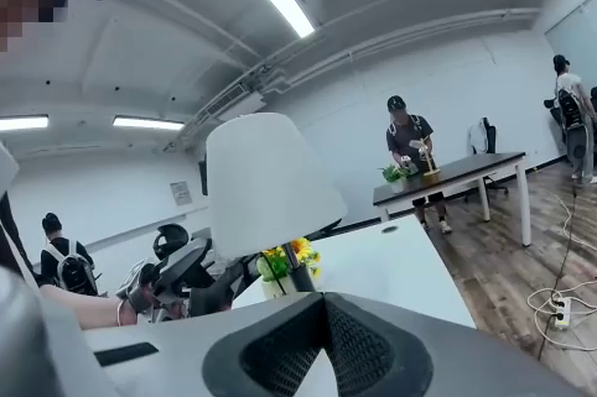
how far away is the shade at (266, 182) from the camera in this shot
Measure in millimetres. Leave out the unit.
218
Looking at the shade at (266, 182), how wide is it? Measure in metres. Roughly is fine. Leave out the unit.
0.16
